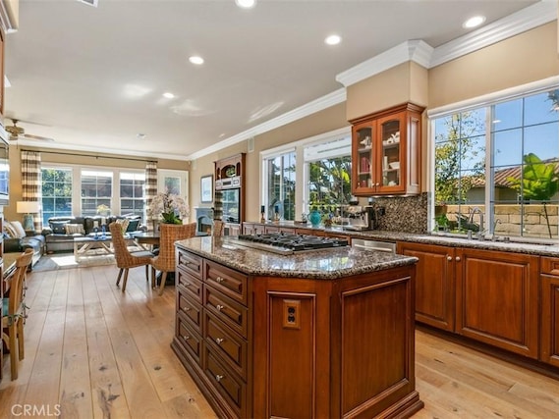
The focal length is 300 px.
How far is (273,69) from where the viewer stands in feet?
11.7

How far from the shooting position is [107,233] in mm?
7335

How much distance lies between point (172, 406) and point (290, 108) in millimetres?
4335

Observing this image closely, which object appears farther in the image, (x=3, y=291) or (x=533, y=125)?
(x=533, y=125)

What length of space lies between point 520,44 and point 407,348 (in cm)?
276

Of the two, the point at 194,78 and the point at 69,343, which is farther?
the point at 194,78

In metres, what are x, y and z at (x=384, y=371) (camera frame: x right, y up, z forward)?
(0.57, -0.88, 1.65)

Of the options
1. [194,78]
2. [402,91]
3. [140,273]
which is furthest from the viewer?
[140,273]

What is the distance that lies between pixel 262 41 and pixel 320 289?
2.56m

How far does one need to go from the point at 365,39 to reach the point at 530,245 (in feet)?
7.50

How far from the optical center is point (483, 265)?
2.40 metres

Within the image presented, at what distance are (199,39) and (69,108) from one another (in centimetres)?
336

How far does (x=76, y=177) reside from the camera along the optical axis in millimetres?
8028

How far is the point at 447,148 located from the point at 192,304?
9.74 feet

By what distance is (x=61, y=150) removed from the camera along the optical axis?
7828 millimetres

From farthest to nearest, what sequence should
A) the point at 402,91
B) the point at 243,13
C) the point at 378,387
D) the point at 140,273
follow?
the point at 140,273 > the point at 402,91 > the point at 243,13 > the point at 378,387

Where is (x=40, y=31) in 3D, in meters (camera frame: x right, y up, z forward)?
(-2.18, 1.63, 2.77)

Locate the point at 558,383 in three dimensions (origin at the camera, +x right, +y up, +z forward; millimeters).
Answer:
(1907, -1189, 2085)

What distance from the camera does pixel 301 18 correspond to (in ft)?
8.54

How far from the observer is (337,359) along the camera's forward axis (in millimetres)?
1434

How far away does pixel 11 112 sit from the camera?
16.9ft

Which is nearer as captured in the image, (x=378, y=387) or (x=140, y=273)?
(x=378, y=387)

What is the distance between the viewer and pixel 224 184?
7.42 metres
